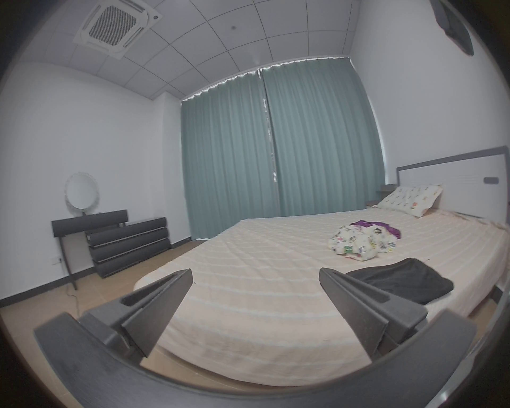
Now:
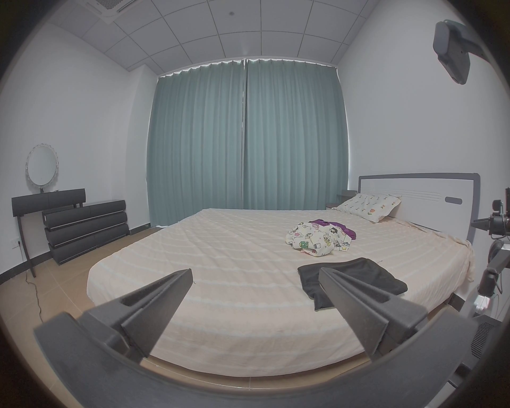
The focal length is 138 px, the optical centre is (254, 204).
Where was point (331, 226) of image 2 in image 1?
[374, 227]
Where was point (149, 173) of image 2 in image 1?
[187, 190]
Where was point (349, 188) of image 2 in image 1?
[388, 182]
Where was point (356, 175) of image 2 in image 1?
[393, 167]
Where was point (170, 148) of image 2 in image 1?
[204, 165]
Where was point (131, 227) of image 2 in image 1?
[172, 241]
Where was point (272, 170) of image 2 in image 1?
[306, 174]
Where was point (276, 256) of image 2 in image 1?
[319, 263]
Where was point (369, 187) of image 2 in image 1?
[408, 179]
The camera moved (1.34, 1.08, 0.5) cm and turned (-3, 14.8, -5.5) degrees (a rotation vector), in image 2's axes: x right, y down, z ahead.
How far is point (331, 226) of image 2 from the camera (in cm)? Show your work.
In image 1: (374, 227)
Lens distortion: too large to triangulate
Estimated depth ≈ 69.4 cm
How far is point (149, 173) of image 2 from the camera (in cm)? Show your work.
In image 1: (187, 190)
Lens distortion: too large to triangulate
Estimated depth ≈ 198.6 cm
